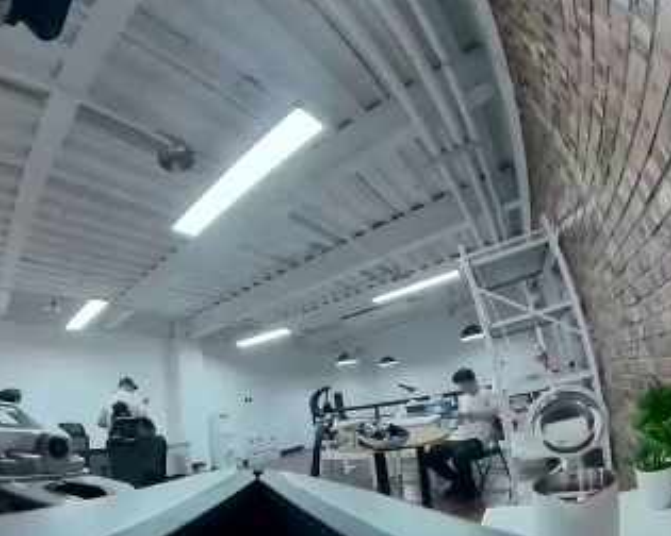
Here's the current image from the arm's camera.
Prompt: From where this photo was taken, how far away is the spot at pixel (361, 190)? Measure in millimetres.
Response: Close to 3128 millimetres.

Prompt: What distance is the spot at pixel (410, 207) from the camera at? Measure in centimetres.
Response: Roughly 358.0 centimetres.

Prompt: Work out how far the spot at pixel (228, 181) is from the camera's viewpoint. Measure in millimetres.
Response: Somewhere near 1701 millimetres.

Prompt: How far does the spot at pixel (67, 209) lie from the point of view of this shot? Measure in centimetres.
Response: Roughly 216.8 centimetres.

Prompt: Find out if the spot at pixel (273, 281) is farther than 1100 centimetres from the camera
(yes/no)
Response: no

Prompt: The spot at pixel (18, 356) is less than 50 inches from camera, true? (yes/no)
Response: no

